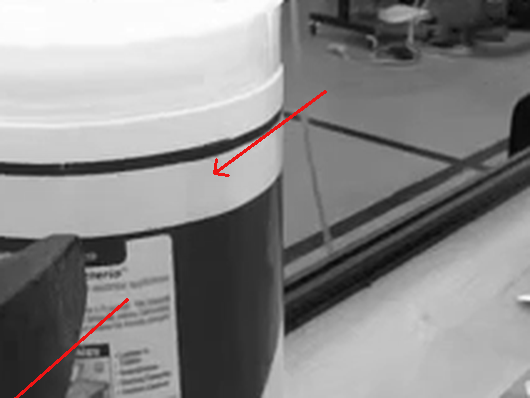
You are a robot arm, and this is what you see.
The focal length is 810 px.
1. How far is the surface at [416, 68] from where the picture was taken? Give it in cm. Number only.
404.6
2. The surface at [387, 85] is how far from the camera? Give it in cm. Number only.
377.0
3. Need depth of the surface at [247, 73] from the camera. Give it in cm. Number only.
19.5
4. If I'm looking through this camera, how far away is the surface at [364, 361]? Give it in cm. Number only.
41.8
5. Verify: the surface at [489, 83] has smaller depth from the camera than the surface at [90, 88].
No.
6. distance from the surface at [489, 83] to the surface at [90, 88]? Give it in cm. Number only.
380.1
